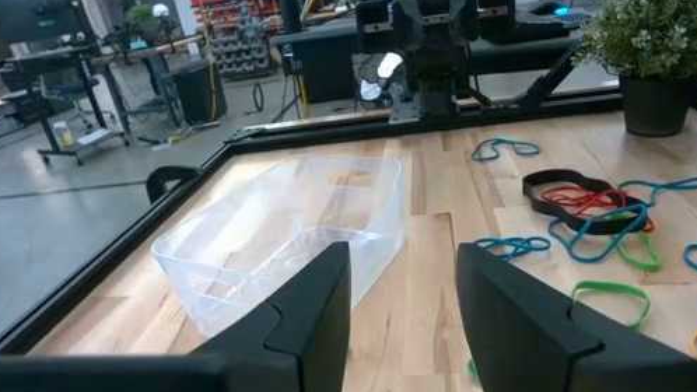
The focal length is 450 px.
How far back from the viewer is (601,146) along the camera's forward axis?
1.357 ft

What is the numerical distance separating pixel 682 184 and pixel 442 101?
285 mm

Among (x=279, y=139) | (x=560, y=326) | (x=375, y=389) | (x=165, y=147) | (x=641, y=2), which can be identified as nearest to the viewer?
(x=560, y=326)

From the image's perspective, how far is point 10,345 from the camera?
32.6 centimetres

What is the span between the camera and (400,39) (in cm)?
48.9

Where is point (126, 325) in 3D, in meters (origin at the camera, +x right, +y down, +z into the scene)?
(-0.156, 0.091, 0.326)

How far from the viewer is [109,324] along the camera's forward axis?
0.330m

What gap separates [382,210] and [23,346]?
282mm

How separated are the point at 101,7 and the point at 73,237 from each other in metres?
2.101

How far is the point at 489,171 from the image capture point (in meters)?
0.412

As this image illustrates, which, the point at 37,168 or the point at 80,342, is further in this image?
the point at 37,168

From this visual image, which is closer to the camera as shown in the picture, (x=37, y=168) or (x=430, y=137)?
(x=430, y=137)

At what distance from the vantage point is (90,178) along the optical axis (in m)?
2.874

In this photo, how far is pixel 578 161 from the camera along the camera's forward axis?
1.304 feet

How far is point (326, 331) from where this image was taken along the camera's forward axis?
0.242 feet

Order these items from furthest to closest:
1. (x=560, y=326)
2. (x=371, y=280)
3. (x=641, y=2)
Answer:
(x=641, y=2), (x=371, y=280), (x=560, y=326)

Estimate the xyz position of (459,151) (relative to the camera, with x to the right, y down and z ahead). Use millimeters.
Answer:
(113, -45, 454)

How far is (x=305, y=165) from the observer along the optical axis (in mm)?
485

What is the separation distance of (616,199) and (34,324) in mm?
447

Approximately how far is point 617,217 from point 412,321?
0.556 ft

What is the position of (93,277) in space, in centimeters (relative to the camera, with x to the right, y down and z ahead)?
(-21.0, 6.7, 38.1)

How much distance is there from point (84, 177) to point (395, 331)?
314.0 centimetres

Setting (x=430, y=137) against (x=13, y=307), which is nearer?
(x=430, y=137)
